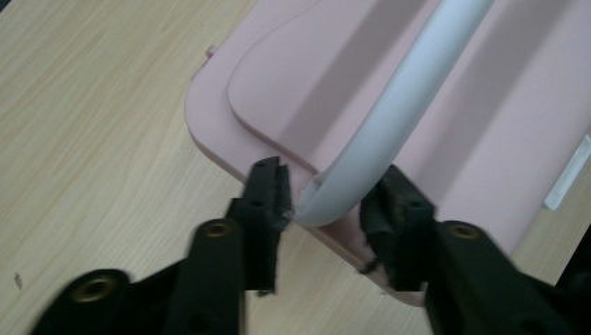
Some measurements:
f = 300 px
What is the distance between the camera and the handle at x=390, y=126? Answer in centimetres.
6.9 centimetres
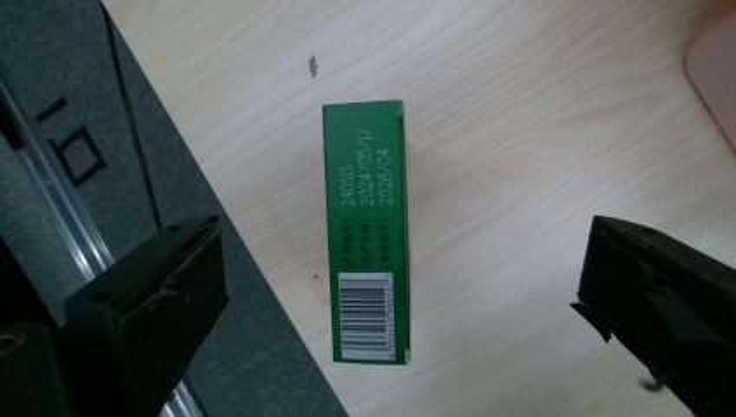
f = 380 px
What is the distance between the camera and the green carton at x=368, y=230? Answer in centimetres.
12.7 centimetres
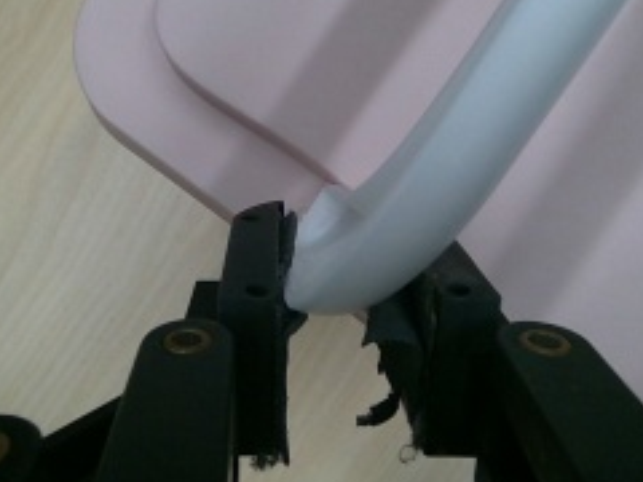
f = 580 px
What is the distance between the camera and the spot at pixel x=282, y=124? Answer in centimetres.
12.4 centimetres
